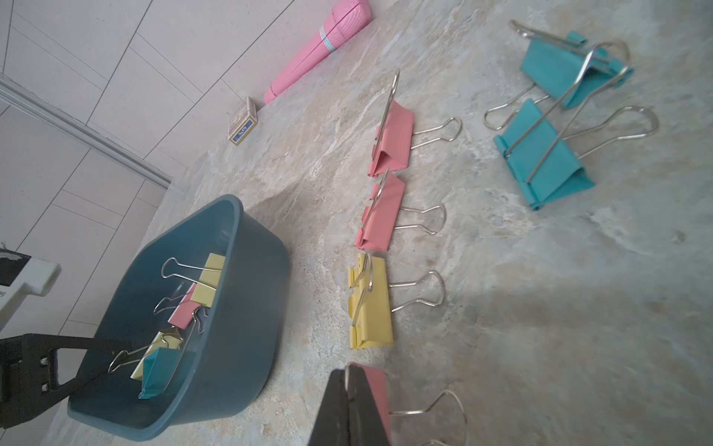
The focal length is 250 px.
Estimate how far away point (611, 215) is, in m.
0.111
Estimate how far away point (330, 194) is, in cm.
23.9
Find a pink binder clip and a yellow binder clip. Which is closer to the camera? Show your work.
Pink binder clip: at (392, 149), depth: about 18.7 cm
Yellow binder clip: at (370, 310), depth: about 14.3 cm
Comparison: 14.3 < 18.7
Closer: yellow binder clip
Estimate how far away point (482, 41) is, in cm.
20.3
